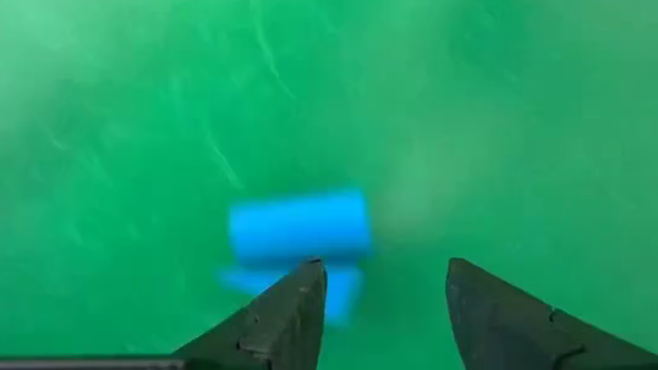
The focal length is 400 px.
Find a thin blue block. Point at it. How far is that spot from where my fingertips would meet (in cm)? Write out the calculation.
Where the fingertips would meet: pixel (387, 274), depth ~ 11.0 cm
Thin blue block: pixel (291, 230), depth ~ 19.8 cm
Ahead = object depth - fingertip depth = 19.8 - 11.0 = 8.8 cm
Right of the fingertips ~ -4.0 cm
Down from the fingertips ~ -0.7 cm
Straight-line distance = sqrt(ahead**2 + right**2 + down**2) = sqrt(8.8**2 + (-4.0)**2 + (-0.7)**2) = 9.7 cm
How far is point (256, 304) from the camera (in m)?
0.076
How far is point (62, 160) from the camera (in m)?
0.205
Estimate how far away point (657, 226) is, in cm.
21.7
